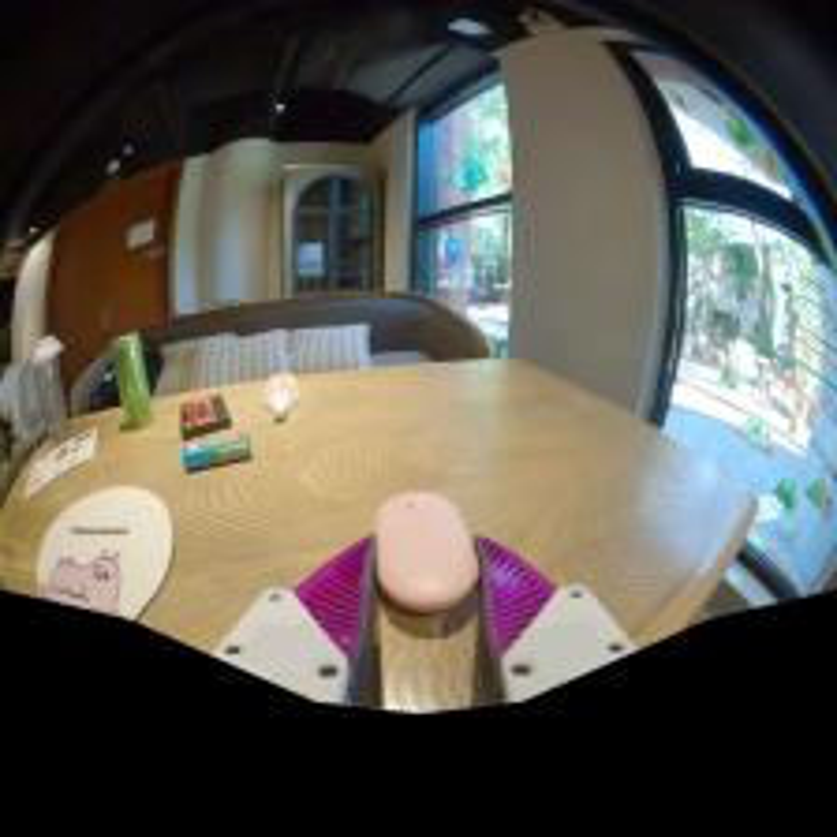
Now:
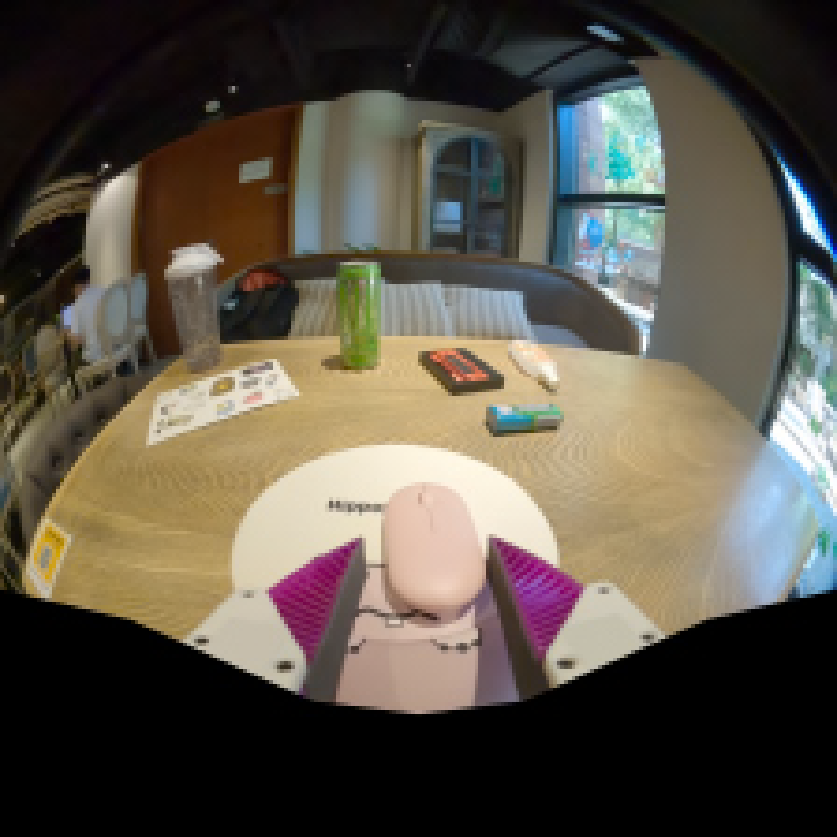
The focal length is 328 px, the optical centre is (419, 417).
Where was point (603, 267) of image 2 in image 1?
[462, 282]
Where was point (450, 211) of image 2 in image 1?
[312, 253]
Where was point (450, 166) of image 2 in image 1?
[311, 207]
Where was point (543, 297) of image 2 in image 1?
[389, 324]
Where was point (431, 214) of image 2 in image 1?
[293, 260]
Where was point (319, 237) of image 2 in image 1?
[196, 296]
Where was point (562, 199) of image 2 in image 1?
[420, 222]
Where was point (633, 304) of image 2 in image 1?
[491, 313]
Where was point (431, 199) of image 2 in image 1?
[293, 244]
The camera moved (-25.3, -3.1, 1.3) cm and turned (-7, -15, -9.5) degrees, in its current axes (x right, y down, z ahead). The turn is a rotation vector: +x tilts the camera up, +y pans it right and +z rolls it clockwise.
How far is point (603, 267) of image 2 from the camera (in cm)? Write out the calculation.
Same point in image 1: (462, 282)
Lens distortion: too large to triangulate
Depth ≈ 165.1 cm
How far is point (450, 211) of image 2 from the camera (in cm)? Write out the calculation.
Same point in image 1: (312, 253)
Lens distortion: too large to triangulate
Depth ≈ 213.8 cm
